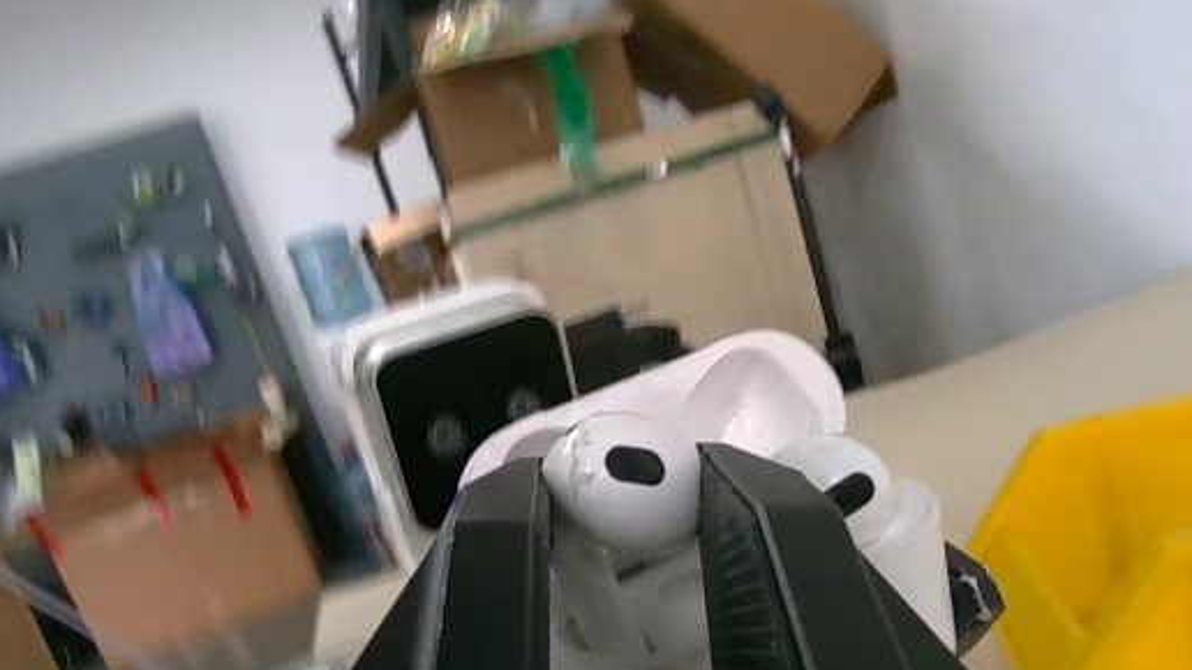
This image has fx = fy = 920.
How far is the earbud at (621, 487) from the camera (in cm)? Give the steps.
Physical size: about 1.5 cm
Opposite edges: (621, 414), (621, 551)
Apparent size = 551 - 414 = 137 px
Depth = focal length * physical size / apparent size = 920 * 1.5 / 137 = 10.1 cm
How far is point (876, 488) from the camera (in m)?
0.115
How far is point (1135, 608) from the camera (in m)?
0.269
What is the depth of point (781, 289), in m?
1.132
